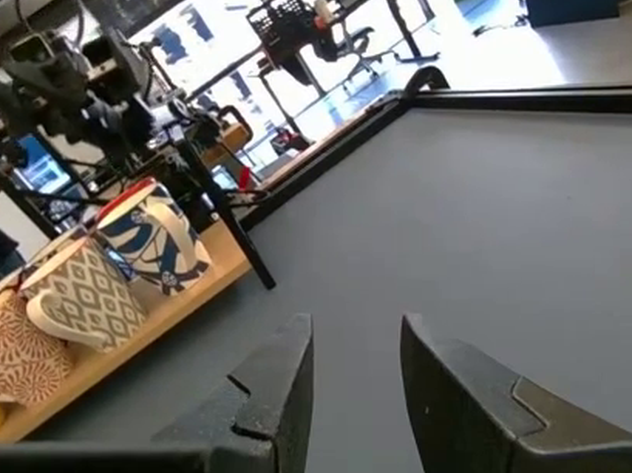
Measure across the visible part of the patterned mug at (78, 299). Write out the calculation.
Actual size ≈ 10.5 cm
Edge pixels: (47, 262), (117, 345)
Apparent size = √((117 - 47)² + (345 - 262)²) = 109 px
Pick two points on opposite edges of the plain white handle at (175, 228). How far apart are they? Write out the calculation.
Actual size ≈ 6.6 cm
Edge pixels: (157, 203), (196, 257)
Apparent size = √((196 - 157)² + (257 - 203)²) = 67 px
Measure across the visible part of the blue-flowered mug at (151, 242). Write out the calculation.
Actual size ≈ 7.3 cm
Edge pixels: (130, 263), (183, 212)
Apparent size = √((183 - 130)² + (263 - 212)²) = 74 px
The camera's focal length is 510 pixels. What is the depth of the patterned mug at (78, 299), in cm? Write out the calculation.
Distance from the camera = focal length × actual size / apparent size = 510 × 10.5 / 109 = 49.1 cm
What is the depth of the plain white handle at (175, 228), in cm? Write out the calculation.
Distance from the camera = focal length × actual size / apparent size = 510 × 6.6 / 67 = 50.2 cm
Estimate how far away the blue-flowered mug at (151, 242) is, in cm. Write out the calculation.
Distance from the camera = focal length × actual size / apparent size = 510 × 7.3 / 74 = 50.3 cm
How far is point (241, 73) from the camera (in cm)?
285.9
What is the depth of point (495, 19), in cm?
310.8
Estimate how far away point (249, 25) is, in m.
2.812
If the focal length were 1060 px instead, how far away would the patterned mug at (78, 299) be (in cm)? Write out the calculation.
Distance from the camera = focal length × actual size / apparent size = 1060 × 10.5 / 109 = 102.1 cm
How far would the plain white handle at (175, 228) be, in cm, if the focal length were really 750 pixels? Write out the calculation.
Distance from the camera = focal length × actual size / apparent size = 750 × 6.6 / 67 = 73.9 cm
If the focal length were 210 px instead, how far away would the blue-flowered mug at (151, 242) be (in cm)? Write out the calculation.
Distance from the camera = focal length × actual size / apparent size = 210 × 7.3 / 74 = 20.7 cm
